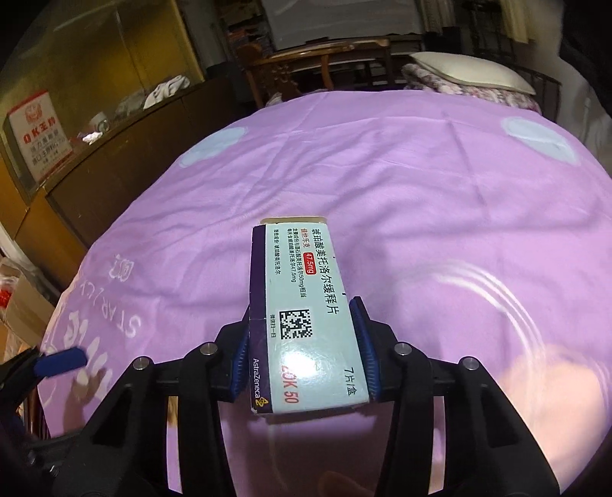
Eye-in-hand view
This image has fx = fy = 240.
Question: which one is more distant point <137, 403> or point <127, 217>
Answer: point <127, 217>

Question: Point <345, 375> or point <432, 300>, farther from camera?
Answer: point <432, 300>

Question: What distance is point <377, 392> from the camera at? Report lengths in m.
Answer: about 0.064 m

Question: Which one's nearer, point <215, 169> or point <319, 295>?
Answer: point <319, 295>

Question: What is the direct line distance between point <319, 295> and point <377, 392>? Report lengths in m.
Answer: about 0.051 m

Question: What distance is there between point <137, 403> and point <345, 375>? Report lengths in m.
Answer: about 0.073 m

